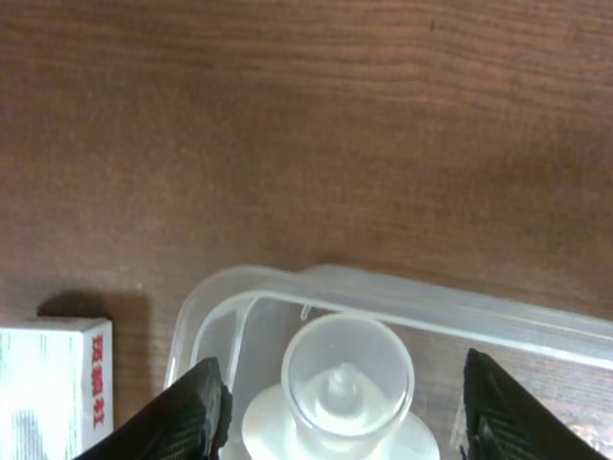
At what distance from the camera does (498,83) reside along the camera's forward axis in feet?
0.612

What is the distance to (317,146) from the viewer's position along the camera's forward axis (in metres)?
0.203

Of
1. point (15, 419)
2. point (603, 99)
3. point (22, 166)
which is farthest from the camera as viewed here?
point (22, 166)

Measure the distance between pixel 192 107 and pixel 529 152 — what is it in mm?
165

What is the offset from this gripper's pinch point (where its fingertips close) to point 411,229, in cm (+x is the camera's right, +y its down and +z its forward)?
(4.6, -3.5, 10.2)

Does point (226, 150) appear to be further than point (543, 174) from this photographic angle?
Yes

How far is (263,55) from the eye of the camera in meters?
0.206

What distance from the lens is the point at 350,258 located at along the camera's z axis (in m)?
0.203

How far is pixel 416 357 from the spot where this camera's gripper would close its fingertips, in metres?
0.118

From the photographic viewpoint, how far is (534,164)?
185 mm

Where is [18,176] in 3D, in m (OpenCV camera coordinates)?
(-0.158, -0.029, 0.233)

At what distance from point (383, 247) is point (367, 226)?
0.50 inches

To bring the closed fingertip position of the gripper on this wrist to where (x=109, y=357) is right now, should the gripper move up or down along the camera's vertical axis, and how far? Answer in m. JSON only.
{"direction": "down", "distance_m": 0.033}

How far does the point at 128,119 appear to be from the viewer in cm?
22.0

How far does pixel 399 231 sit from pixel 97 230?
0.159 m

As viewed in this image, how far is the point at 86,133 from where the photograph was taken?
22.5cm

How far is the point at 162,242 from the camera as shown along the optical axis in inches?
8.67

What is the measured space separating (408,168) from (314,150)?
0.151 feet

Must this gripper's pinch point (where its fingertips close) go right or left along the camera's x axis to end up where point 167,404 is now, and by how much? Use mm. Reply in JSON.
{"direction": "left", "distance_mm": 28}

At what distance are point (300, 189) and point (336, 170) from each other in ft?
0.066

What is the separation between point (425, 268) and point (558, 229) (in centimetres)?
6.3

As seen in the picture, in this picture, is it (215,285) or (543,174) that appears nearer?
(543,174)

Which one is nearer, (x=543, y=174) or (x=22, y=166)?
(x=543, y=174)

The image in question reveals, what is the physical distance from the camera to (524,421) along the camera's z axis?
0.212 ft

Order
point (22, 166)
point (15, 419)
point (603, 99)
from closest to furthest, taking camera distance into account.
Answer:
point (603, 99) → point (15, 419) → point (22, 166)

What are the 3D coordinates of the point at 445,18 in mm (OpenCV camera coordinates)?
(65, -99, 190)

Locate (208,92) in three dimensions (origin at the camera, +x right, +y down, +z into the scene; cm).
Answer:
(-4.9, -7.0, 21.2)
